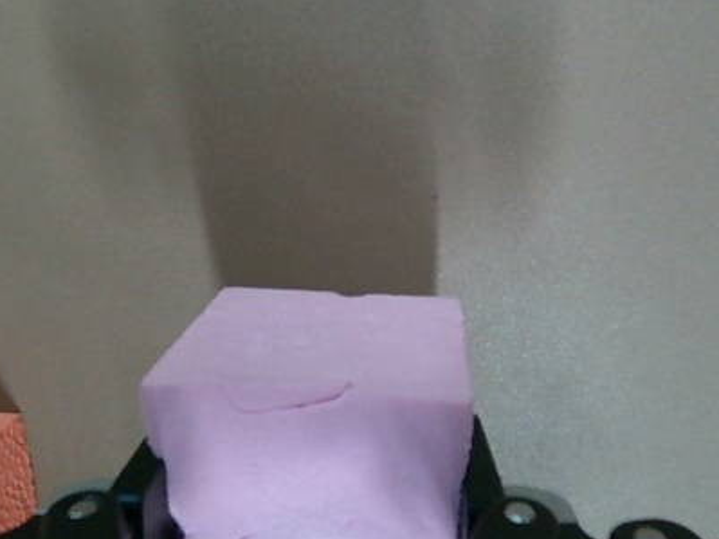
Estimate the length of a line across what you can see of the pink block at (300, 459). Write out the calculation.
Physical size ≈ 5.6 cm
Edge pixels: (164, 459), (465, 459)
Apparent size = 465 - 164 = 301 px
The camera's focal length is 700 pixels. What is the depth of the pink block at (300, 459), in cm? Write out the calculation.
Depth = focal length · physical size / apparent size = 700 · 5.6 / 301 = 13.0 cm
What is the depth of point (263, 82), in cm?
20.7
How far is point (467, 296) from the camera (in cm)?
21.7
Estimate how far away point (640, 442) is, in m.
0.22
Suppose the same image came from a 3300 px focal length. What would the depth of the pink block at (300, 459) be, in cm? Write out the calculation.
Depth = focal length · physical size / apparent size = 3300 · 5.6 / 301 = 61.4 cm
